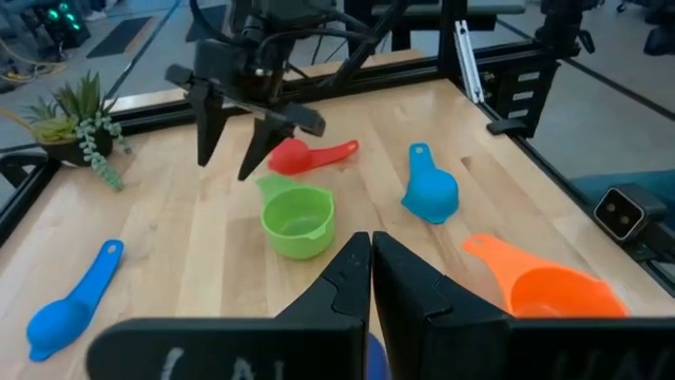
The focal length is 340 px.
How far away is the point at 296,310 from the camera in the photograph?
0.198ft

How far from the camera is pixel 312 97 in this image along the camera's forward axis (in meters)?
0.660

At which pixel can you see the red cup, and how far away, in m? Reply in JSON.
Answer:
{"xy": [307, 157], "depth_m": 0.499}

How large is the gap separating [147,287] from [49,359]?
99 mm

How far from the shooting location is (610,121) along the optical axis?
203.3 centimetres

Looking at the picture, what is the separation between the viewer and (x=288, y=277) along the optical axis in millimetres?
367

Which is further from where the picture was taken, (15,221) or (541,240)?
(15,221)

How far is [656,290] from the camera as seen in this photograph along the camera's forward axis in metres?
0.314

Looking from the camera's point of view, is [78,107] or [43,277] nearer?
[43,277]

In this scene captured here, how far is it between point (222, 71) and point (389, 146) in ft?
0.917

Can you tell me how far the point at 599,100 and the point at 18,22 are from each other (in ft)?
18.198

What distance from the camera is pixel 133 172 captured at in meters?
0.546

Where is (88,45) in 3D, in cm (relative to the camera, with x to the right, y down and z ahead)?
(-300.9, -176.0, 403.2)

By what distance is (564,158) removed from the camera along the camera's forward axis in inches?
71.91

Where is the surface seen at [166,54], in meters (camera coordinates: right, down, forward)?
(-1.806, -1.442, 3.515)

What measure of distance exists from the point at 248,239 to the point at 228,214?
0.058 m

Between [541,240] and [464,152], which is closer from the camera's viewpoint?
[541,240]

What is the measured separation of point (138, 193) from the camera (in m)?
0.502
